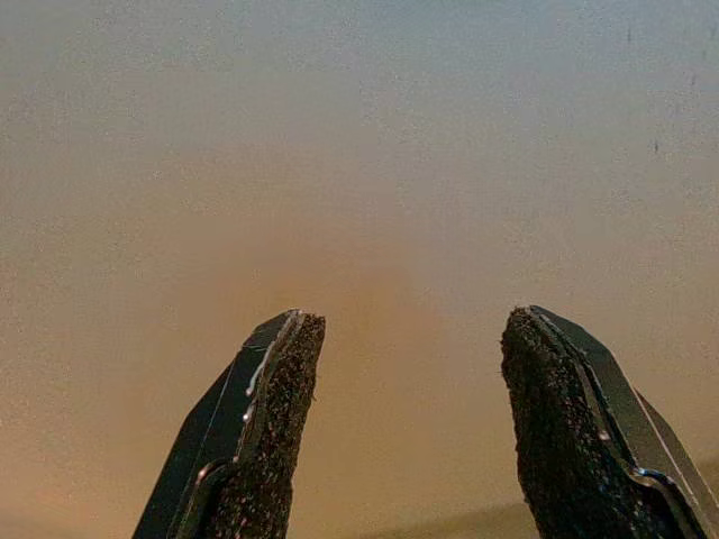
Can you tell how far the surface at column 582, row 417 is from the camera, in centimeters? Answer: 7.2 centimeters
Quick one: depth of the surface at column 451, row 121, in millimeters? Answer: 226 millimeters
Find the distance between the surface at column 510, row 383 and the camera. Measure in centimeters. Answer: 10.1 centimeters
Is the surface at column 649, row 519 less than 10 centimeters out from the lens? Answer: yes
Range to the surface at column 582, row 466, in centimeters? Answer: 7.0 centimeters
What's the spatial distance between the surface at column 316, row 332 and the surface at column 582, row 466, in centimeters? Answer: 6.3 centimeters
